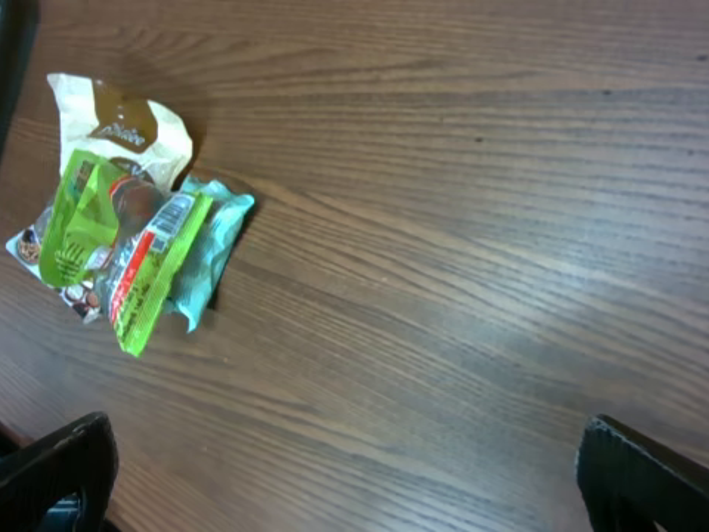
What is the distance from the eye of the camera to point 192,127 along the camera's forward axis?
45.9 centimetres

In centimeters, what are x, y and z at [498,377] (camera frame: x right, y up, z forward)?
(9.8, -7.6, 32.8)

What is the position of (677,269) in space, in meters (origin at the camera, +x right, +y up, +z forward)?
(0.193, -0.002, 0.288)

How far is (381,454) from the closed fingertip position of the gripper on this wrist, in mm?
287

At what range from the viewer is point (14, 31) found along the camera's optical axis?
56.1cm

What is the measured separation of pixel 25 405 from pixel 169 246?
1.117 feet

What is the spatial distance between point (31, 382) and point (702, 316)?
0.64m

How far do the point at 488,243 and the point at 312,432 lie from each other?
20.3 centimetres

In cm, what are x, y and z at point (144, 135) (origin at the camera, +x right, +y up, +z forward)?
(-20.0, 12.4, 44.9)

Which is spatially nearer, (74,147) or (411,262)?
(411,262)

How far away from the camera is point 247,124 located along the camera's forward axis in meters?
0.43

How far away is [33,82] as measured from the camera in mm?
578

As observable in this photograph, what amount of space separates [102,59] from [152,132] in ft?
0.52

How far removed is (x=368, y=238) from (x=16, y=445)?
498 mm

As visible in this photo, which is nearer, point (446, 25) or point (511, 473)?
point (511, 473)

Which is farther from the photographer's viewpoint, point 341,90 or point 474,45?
point 341,90

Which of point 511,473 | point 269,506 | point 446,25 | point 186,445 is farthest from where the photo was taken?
point 186,445

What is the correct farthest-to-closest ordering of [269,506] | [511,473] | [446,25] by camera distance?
[269,506] → [446,25] → [511,473]

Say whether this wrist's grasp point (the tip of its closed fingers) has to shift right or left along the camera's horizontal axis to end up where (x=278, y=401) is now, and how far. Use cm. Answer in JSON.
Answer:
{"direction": "left", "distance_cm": 6.2}

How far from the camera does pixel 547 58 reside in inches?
12.85

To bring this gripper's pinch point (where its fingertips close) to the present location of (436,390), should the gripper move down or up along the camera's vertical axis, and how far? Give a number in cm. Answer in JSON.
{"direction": "down", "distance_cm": 5.5}

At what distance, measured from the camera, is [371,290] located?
1.217 ft

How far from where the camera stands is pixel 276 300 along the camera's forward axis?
0.41 meters

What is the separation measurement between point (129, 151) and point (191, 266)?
0.14 meters

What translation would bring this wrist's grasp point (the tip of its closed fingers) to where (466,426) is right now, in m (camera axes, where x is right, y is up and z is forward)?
(0.080, -0.077, 0.240)

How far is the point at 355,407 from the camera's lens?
1.217ft

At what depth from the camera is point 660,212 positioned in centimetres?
29.4
